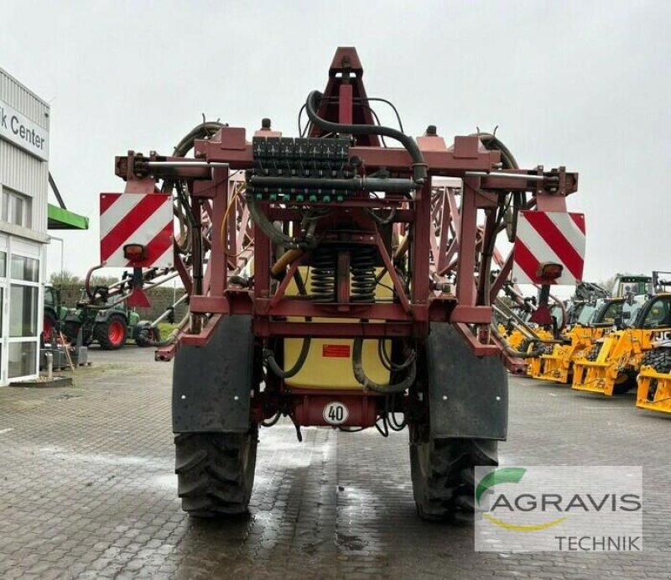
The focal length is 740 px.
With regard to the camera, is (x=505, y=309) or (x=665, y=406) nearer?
(x=505, y=309)

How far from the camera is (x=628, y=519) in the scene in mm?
5672

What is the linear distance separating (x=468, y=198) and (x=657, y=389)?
30.7 ft

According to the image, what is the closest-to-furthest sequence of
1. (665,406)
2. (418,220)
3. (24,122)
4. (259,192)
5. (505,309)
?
(259,192) → (418,220) → (505,309) → (665,406) → (24,122)

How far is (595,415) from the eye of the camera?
12.6m

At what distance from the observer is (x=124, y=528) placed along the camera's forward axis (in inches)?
205

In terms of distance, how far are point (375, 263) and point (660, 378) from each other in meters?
8.92

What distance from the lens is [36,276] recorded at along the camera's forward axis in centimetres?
1536

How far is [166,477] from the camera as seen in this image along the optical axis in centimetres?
693

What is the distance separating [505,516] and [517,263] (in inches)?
85.0

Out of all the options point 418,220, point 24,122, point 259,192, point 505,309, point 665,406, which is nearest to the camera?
point 259,192

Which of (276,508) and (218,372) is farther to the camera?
(276,508)

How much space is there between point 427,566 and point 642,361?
10.3 m

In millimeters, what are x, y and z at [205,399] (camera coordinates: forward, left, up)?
(4480, 790, -666)

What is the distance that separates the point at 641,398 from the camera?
12836 mm

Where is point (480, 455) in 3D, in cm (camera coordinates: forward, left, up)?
(483, -95, -108)

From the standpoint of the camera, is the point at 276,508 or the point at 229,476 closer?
the point at 229,476

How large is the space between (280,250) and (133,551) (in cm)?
214

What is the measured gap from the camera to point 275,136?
452 centimetres

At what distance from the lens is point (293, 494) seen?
629 centimetres

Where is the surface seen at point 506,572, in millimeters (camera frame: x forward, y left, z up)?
(4438, -1025, -1692)

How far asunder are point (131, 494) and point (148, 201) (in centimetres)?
296

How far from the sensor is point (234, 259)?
18.2ft
